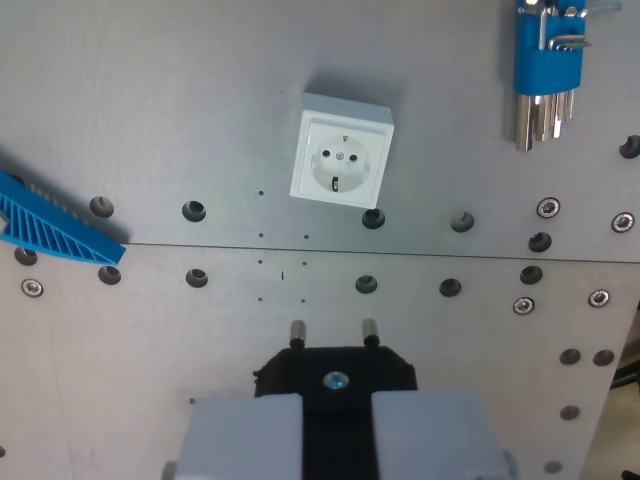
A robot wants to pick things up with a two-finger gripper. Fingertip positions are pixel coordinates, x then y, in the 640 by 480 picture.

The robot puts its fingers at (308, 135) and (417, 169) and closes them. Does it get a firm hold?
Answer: No

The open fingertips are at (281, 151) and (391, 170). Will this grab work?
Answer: Yes

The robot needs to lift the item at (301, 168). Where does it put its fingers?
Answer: [[281, 138], [395, 158]]

